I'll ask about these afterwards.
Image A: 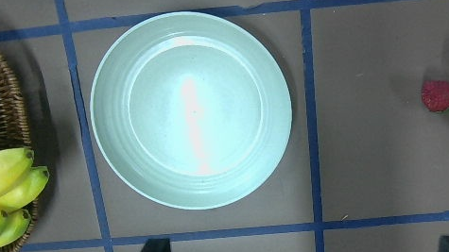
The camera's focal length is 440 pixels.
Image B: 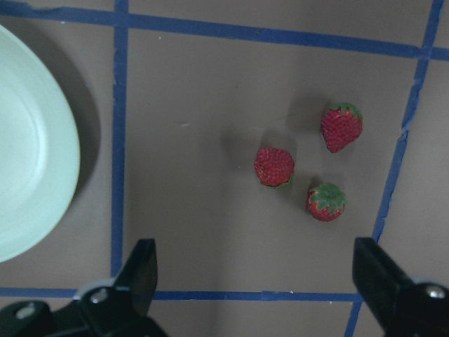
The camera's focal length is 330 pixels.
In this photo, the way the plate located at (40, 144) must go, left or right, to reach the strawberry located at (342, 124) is right.
